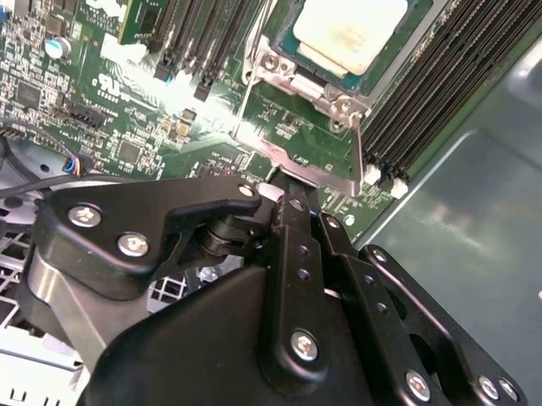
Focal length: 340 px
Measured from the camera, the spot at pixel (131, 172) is 20.9 centimetres away.
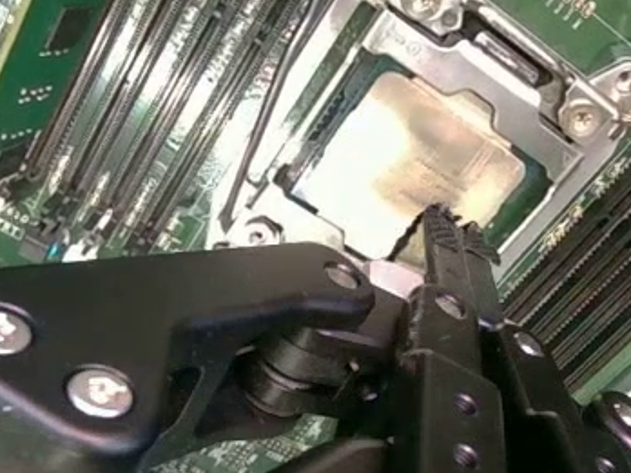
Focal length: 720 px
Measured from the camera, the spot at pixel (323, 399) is 11.0 centimetres away.
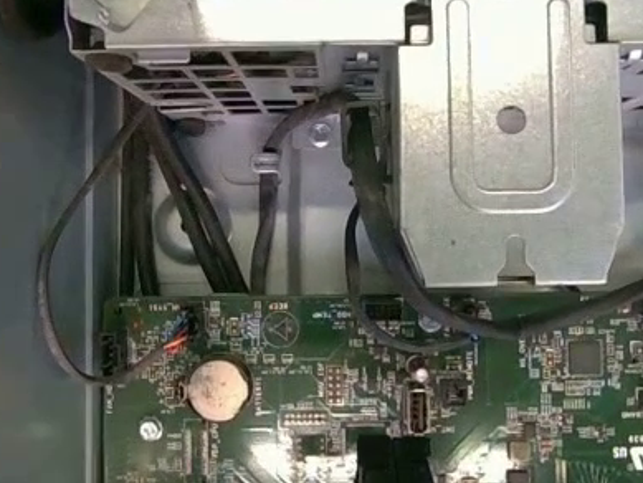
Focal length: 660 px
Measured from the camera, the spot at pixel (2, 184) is 16.5 centimetres away.
